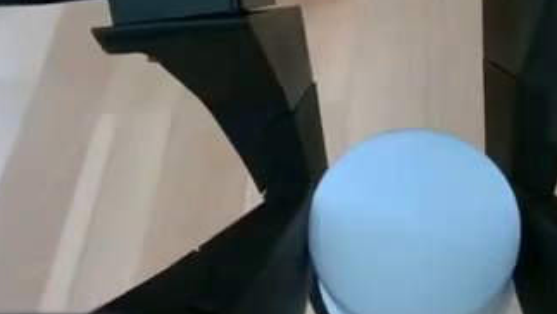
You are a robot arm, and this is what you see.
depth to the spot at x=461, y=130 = 25.0 cm
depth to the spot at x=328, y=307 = 9.5 cm
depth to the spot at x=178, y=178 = 28.7 cm
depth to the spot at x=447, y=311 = 8.4 cm
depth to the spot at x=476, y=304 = 8.3 cm
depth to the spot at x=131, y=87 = 31.8 cm
